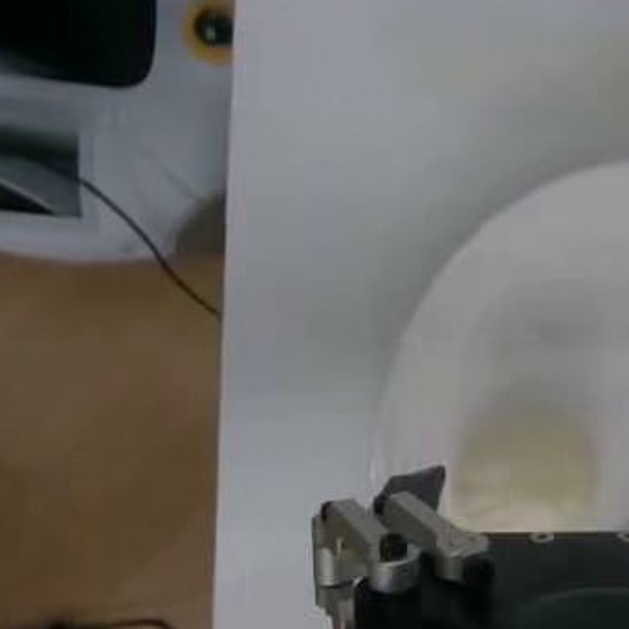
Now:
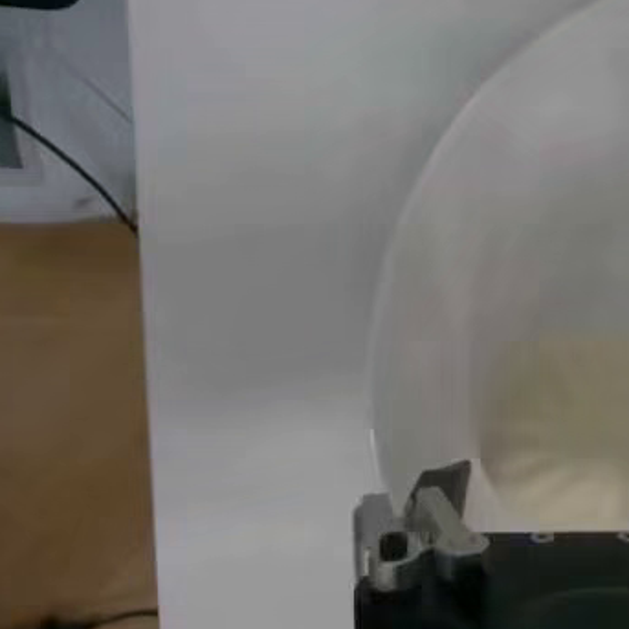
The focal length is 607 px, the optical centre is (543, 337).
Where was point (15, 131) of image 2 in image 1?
[80, 188]
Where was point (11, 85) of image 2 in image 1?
[81, 151]
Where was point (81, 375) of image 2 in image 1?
[109, 398]
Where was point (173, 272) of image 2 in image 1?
[244, 360]
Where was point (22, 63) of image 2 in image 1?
[94, 133]
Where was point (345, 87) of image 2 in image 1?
[372, 237]
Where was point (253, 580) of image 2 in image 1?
[282, 582]
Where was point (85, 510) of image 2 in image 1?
[101, 523]
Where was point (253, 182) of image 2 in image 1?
[304, 300]
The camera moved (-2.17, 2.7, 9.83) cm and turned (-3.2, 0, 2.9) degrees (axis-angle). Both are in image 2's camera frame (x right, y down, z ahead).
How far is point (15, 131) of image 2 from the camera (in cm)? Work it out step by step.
Same point in image 1: (80, 188)
Lens distortion: too large to triangulate
Depth: about 67.2 cm
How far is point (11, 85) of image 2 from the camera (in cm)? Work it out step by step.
Same point in image 1: (81, 151)
Lens distortion: too large to triangulate
Depth: about 66.5 cm
